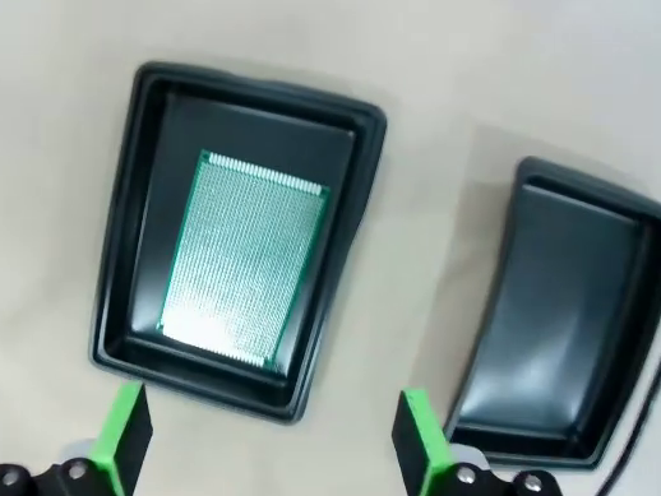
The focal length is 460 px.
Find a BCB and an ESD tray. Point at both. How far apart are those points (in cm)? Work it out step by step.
BCB: pixel (241, 262), depth ≈ 27.7 cm
ESD tray: pixel (119, 225), depth ≈ 25.4 cm
Offset across the image ≈ 7.3 cm
Depth offset = 27.7 − 25.4 = 2.3 cm
Distance = √(offset across the image² + depth offset²) = √(7.3² + 2.3²) = 7.7 cm
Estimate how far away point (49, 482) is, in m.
0.093
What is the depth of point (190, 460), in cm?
31.6
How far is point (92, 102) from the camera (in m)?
0.269
